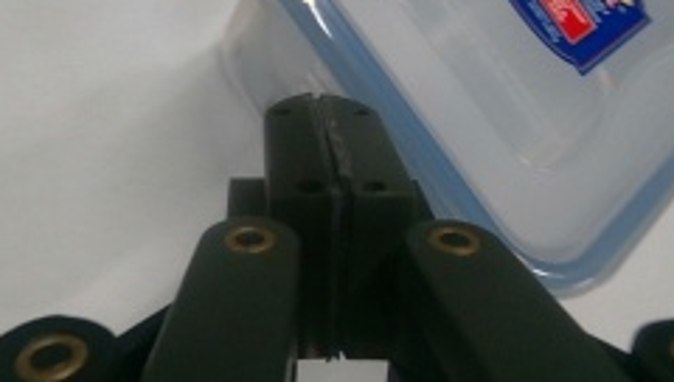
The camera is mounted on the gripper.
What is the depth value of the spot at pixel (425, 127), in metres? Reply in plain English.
Measured from the camera, the spot at pixel (425, 127) is 0.112m away.
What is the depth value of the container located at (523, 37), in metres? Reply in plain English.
Measured from the camera, the container located at (523, 37) is 0.122m away.
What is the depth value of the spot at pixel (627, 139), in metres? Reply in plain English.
Measured from the camera, the spot at pixel (627, 139) is 0.127m away.
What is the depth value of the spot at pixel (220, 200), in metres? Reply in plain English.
Measured from the camera, the spot at pixel (220, 200) is 0.136m away.
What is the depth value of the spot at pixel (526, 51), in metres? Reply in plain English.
Measured from the camera, the spot at pixel (526, 51) is 0.122m away.
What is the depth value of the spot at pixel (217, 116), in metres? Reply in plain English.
Measured from the camera, the spot at pixel (217, 116) is 0.142m away.
